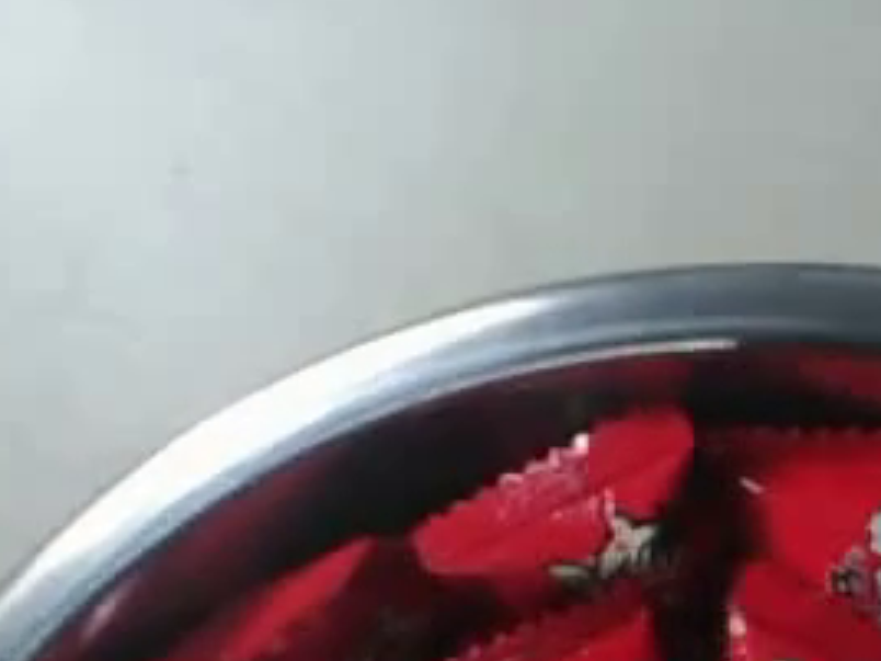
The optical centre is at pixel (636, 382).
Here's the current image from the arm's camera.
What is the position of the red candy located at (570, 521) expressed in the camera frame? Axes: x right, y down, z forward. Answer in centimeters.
[-0.7, 1.5, 16.5]
